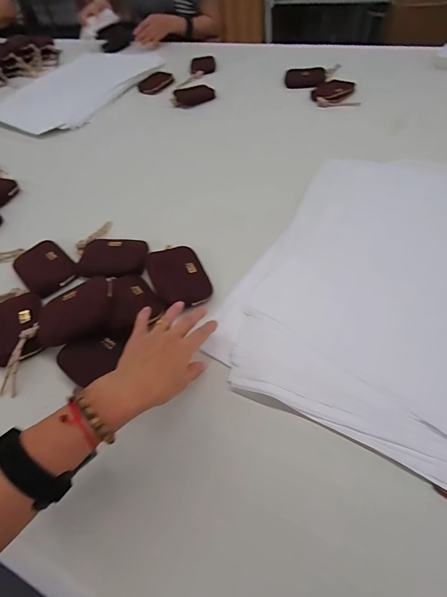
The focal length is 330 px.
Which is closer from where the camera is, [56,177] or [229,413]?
[229,413]

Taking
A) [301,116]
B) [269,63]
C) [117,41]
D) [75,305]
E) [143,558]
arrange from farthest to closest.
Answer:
1. [117,41]
2. [269,63]
3. [301,116]
4. [75,305]
5. [143,558]

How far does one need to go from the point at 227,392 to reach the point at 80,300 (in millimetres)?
237

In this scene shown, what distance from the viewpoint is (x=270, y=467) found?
367 mm

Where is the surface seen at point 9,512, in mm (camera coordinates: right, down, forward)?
(-173, 173, 265)

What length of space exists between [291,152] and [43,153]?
0.644m

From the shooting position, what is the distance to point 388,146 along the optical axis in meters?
0.732

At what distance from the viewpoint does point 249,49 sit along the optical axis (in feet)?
3.616

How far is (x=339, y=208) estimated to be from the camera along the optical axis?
587mm

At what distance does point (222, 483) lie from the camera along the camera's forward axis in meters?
0.370

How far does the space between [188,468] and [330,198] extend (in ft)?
1.603

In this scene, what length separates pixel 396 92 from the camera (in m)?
0.817

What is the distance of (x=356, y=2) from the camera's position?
215.5 cm

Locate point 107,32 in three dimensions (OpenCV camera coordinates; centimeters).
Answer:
(-43.0, -98.5, 126.2)

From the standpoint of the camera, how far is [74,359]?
44.4 cm

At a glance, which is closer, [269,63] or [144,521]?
[144,521]

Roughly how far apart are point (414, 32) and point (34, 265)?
82.26 inches

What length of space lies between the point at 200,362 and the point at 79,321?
178 millimetres

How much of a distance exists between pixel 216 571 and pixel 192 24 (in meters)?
1.615

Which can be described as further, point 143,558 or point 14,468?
point 143,558

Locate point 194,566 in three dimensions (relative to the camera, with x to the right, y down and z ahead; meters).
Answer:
(-0.029, 0.273, 0.329)

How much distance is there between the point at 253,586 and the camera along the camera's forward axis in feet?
1.030

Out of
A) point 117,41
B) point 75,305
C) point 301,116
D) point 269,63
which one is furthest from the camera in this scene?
point 117,41
